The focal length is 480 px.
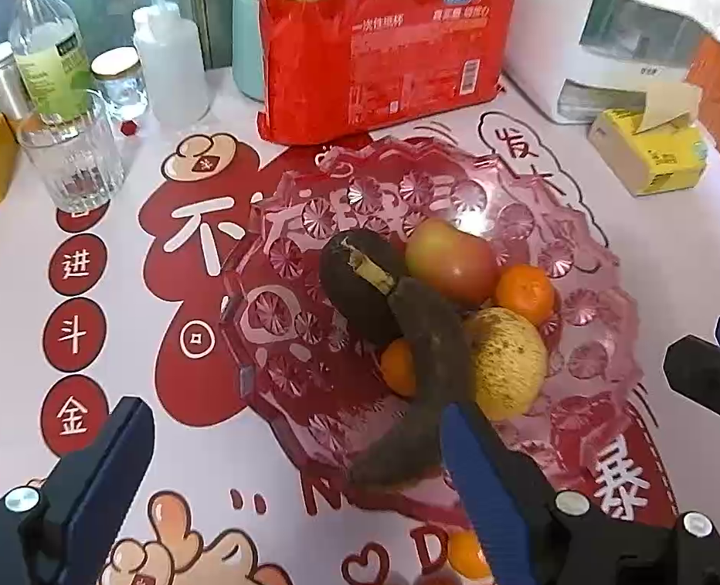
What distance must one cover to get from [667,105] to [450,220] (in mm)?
321

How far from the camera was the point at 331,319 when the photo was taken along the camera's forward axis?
335 millimetres

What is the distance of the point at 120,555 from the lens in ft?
0.773

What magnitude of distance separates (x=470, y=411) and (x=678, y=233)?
0.487 meters

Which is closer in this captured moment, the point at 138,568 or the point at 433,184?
the point at 138,568

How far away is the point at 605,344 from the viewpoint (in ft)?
0.969

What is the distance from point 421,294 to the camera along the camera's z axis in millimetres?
281

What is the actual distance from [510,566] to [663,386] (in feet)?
1.185

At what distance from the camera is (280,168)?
42.4cm

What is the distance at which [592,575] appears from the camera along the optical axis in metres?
0.061

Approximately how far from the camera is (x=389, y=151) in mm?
353

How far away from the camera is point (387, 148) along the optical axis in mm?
352

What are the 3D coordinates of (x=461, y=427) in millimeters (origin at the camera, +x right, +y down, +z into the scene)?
(25, 32, 108)

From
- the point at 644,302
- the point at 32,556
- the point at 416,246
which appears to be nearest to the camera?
the point at 32,556

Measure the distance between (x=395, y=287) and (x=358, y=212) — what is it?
0.095 metres

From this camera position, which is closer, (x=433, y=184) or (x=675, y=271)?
(x=433, y=184)

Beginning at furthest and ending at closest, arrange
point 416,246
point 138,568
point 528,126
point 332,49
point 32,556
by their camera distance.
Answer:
1. point 528,126
2. point 332,49
3. point 416,246
4. point 138,568
5. point 32,556

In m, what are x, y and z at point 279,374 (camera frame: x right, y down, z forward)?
(-0.045, 0.046, 0.264)

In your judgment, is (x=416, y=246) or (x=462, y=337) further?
(x=416, y=246)

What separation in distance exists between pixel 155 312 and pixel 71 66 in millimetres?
272

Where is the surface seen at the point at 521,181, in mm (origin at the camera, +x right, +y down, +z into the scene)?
(128, -85, 352)

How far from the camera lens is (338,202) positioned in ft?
1.138

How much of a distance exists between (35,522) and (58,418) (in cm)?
26.7
